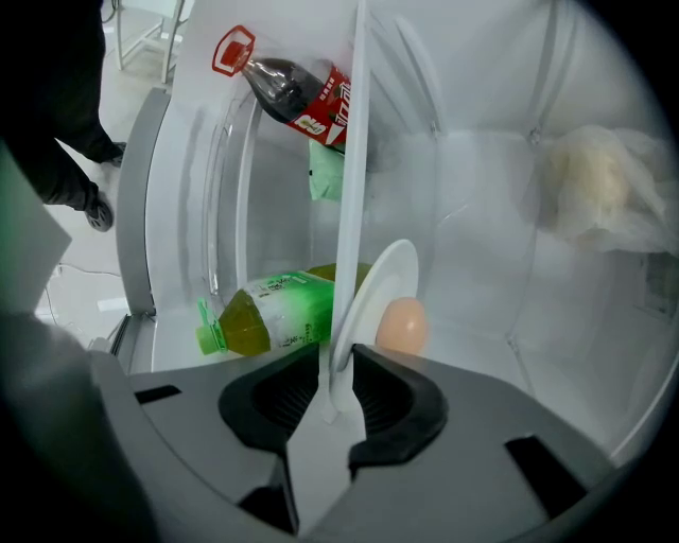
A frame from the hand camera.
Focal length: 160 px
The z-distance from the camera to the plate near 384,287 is 13.0 cm.
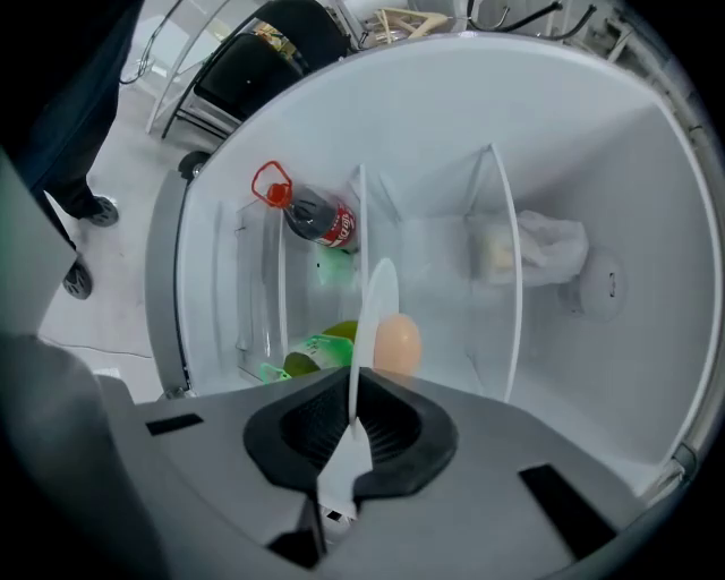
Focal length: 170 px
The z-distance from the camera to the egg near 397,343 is 13.3 cm.
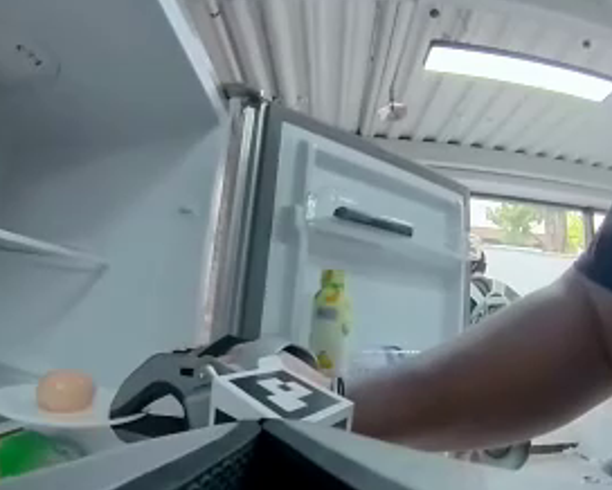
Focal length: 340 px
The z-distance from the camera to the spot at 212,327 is 41.3 cm.
